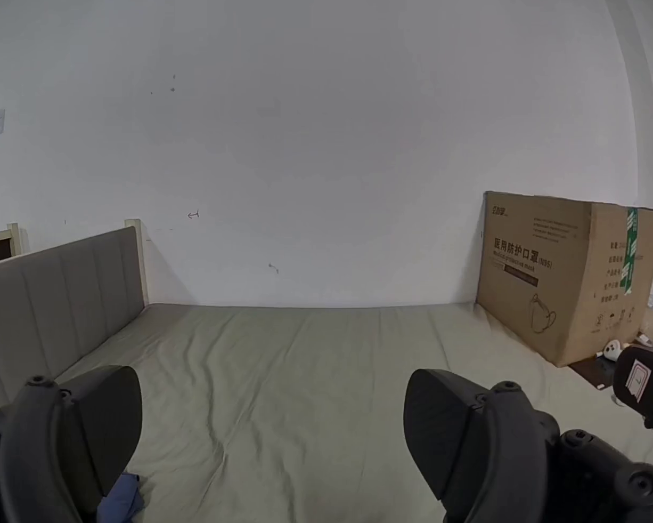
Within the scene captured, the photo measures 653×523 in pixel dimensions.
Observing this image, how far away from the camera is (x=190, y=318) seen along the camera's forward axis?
1.070 meters

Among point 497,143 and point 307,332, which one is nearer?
point 307,332

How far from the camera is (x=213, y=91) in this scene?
1020 millimetres

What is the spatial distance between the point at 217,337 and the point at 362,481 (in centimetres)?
67.5

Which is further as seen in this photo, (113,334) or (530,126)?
(530,126)

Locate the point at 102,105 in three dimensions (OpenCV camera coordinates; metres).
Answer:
(-0.983, -0.695, 0.969)

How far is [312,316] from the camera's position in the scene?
3.795ft

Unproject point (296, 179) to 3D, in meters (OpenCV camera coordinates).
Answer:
(-0.113, -0.318, 1.139)

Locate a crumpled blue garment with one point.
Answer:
(121, 502)

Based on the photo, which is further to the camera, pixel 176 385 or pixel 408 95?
pixel 408 95

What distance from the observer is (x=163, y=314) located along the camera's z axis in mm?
1081

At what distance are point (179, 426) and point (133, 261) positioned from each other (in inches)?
30.79

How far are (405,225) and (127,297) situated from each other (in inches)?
45.15

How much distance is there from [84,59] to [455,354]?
197.2cm

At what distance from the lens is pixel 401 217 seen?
1.211 meters

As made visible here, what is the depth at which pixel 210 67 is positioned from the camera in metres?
0.993

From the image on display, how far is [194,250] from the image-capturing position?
1168 mm

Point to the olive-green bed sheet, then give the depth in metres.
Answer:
[278, 388], 0.712 metres

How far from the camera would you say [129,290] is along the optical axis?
1005 millimetres
